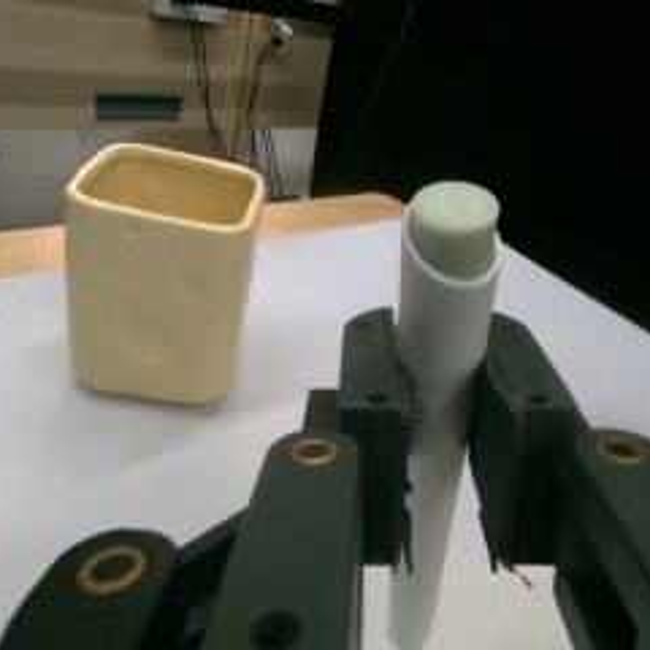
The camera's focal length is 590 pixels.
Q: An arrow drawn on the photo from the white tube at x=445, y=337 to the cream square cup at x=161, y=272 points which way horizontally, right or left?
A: Left.
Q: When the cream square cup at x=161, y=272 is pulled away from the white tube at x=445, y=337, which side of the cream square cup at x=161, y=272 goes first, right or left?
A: Left.
